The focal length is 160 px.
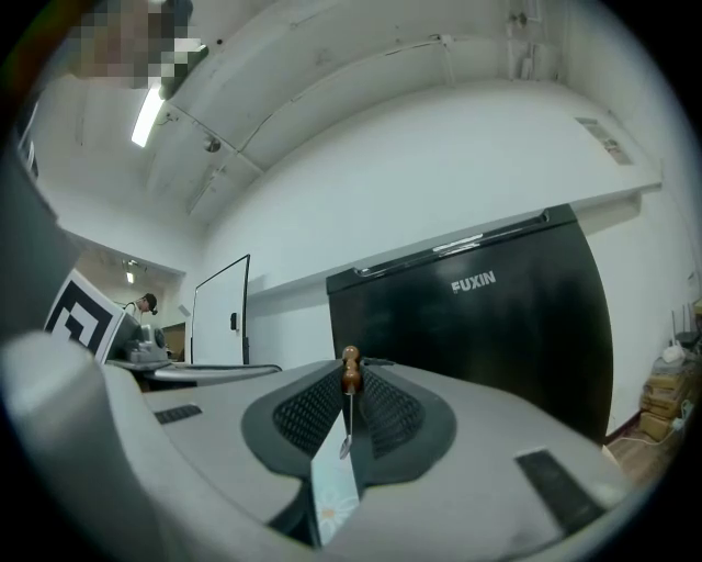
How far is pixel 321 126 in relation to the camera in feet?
4.444

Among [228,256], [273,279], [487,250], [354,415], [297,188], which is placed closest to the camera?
[487,250]

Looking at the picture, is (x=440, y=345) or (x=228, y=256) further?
(x=228, y=256)

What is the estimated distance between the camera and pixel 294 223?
1.128 meters

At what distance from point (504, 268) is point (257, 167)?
240.6 centimetres

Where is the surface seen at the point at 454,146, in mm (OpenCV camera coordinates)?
(598, -774, 722)

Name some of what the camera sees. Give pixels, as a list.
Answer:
- thin metal spoon (346, 447)

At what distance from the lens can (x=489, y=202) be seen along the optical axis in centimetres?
59.4

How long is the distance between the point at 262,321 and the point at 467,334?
1431 mm

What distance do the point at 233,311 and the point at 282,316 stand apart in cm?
35.2

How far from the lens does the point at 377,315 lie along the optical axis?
0.205m

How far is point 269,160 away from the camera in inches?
63.89

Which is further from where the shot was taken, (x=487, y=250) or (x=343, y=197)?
(x=343, y=197)

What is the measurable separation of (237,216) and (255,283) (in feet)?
3.787

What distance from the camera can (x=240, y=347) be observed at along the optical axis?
85.0cm

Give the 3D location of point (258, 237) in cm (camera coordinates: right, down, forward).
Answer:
(-82.7, -36.2, 132.2)

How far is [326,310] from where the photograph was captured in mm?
1009

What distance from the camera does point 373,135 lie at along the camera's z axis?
102.7 centimetres
